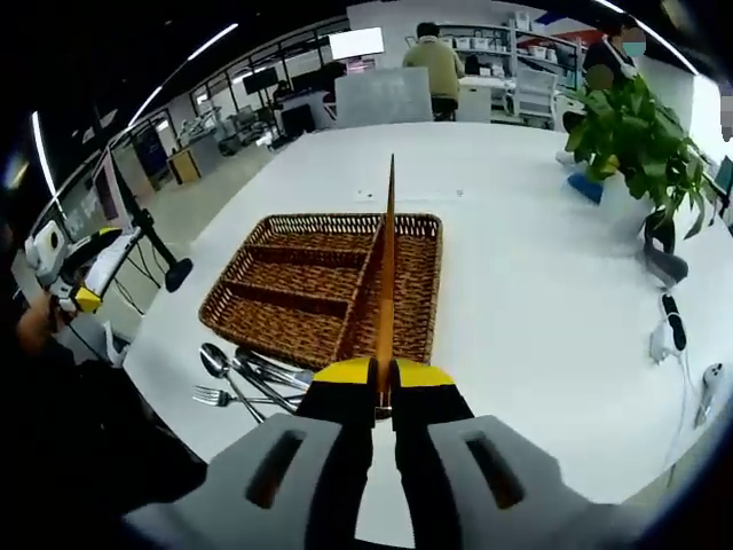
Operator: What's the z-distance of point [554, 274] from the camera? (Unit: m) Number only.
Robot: 0.33
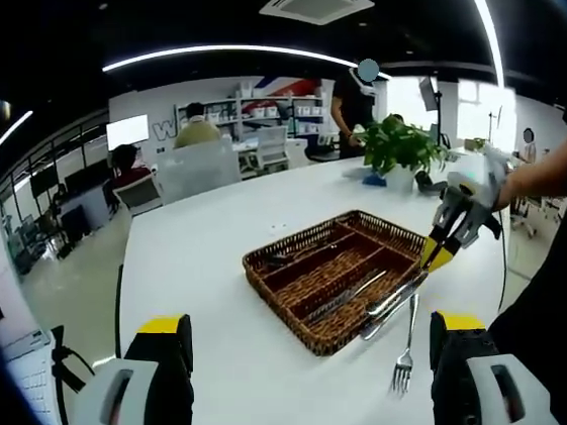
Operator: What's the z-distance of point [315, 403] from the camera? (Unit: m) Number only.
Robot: 0.18
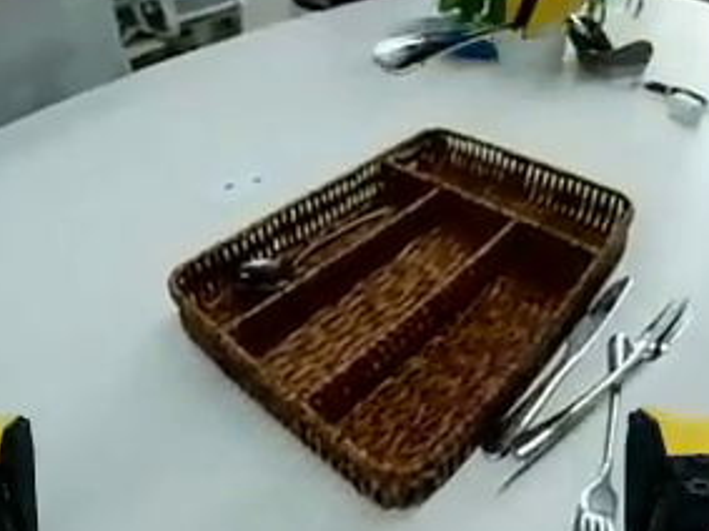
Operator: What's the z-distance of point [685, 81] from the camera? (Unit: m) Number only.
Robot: 0.82
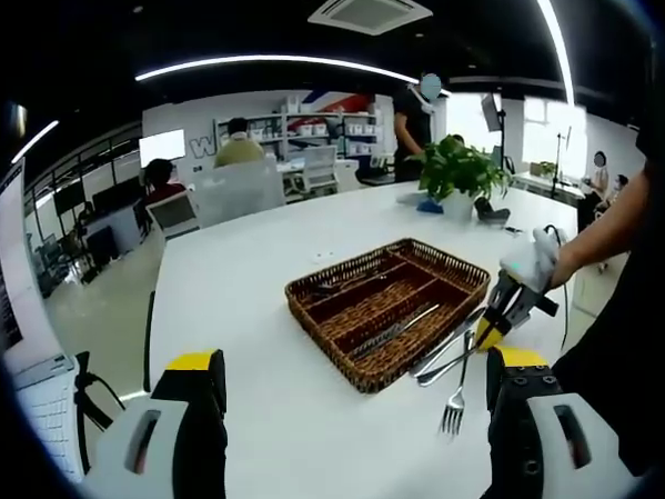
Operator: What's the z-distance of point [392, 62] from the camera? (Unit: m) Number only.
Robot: 3.65
